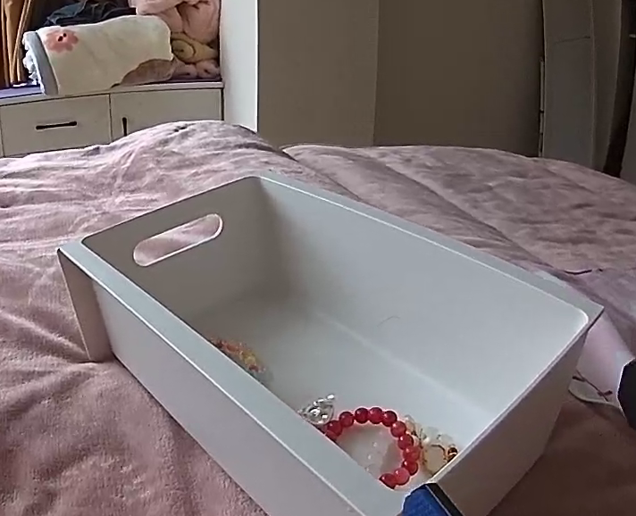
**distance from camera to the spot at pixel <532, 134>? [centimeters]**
around 210.4 centimeters

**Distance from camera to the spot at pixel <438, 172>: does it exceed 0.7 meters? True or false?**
true

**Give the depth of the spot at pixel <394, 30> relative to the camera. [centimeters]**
around 168.6 centimeters

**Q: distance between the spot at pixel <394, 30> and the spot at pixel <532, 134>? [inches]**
around 30.7 inches

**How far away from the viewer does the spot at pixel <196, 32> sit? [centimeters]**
around 174.1 centimeters

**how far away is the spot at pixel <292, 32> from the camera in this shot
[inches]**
around 57.7 inches

